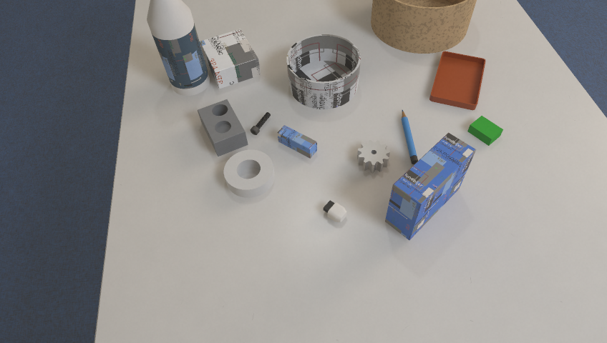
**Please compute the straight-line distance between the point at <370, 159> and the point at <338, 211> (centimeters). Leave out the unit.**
9.0

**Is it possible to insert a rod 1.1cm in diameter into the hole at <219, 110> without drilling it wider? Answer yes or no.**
Yes

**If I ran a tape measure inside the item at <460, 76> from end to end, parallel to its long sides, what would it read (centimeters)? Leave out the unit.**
10.6

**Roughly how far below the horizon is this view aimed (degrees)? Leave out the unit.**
54

